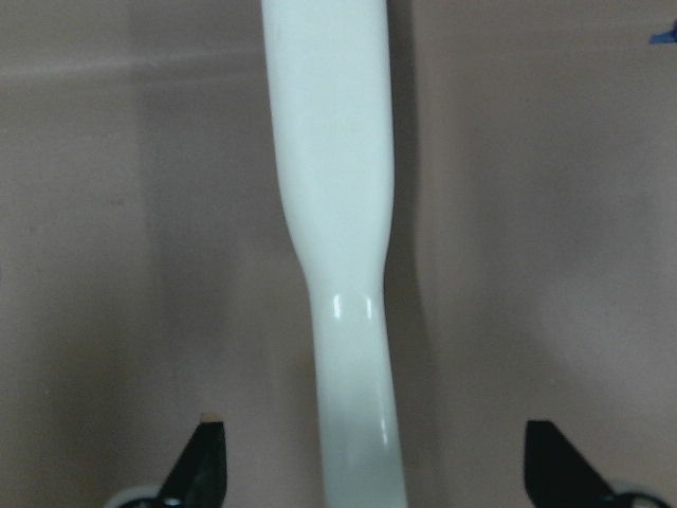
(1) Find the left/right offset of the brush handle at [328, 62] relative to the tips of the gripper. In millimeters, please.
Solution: 16mm to the left or so.
